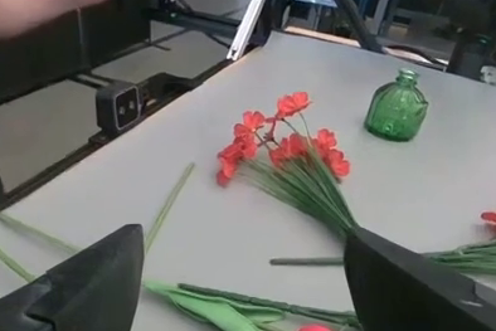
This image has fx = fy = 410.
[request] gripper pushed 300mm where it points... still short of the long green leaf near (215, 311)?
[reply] nope
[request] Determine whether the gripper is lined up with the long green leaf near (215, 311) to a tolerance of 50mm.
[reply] nope
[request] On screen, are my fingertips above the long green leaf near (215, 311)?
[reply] yep
